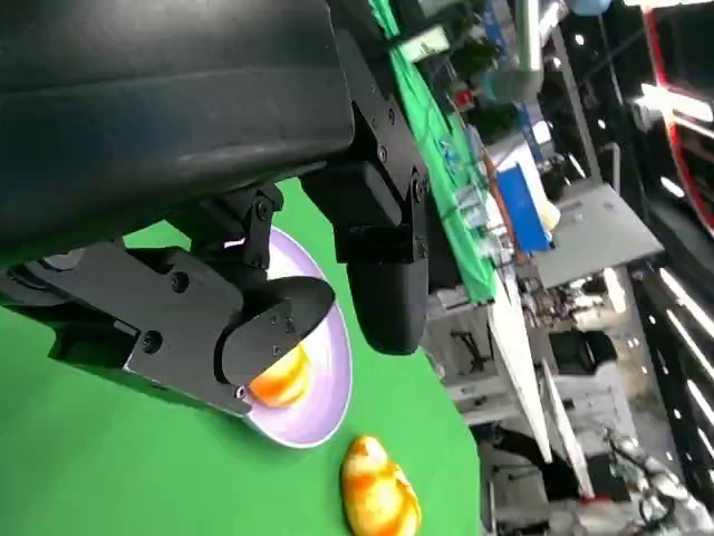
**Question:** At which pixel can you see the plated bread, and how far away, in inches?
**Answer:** <279, 376>, 13 inches

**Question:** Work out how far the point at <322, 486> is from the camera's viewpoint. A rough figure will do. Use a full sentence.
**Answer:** The z-distance from the camera to the point at <322, 486> is 15 inches.

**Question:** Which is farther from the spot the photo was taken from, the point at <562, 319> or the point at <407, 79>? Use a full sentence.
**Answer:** Checking the point at <562, 319> against the point at <407, 79>, the farther from the camera turns out to be the point at <562, 319>.

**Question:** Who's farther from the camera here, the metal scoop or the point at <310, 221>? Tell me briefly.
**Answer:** I can't spot any metal scoop.

